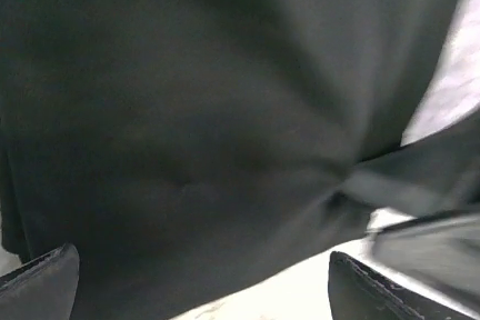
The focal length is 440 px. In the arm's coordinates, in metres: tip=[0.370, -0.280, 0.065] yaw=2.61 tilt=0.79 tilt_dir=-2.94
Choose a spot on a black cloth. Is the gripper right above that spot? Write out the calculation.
Black cloth: pixel (187, 92)
Where the gripper would land: (135, 213)
Error right in the image ≈ 0.026 m
Error up in the image ≈ 0.048 m
Image right, in the arm's axes = (cos(yaw), sin(yaw)) = (cos(2.61), sin(2.61)) = (-0.862, 0.507)
Image up, in the arm's axes = (-sin(yaw), cos(yaw)) = (-0.507, -0.862)
Move = error right × image right + error up × image up = 0.026 × (-0.862, 0.507) + 0.048 × (-0.507, -0.862) = (-0.047, -0.028) m
New position = tip + move = (0.370, -0.280) + (-0.047, -0.028) = (0.323, -0.308) m
Distance to move = √((-0.047)² + (-0.028)²) = 0.055 m
Lined up (within 0.02 m)? 0.055 ≥ 0.02, so no
